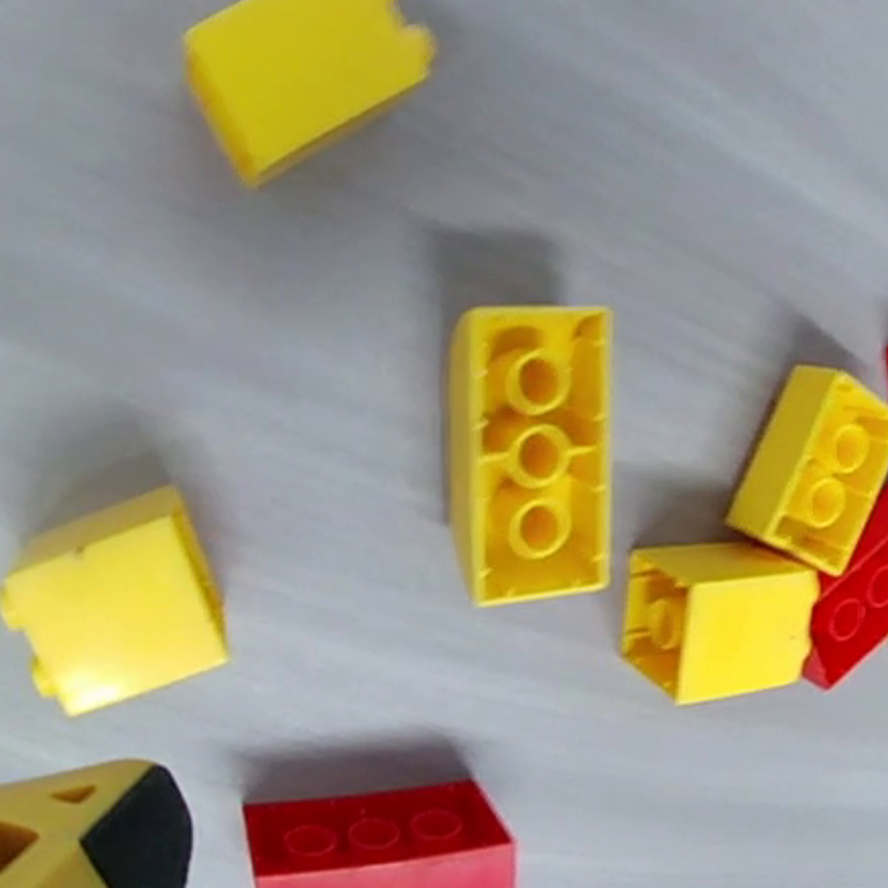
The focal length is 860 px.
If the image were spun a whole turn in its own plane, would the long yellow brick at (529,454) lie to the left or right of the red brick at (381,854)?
right

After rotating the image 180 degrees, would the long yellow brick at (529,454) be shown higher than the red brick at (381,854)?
no

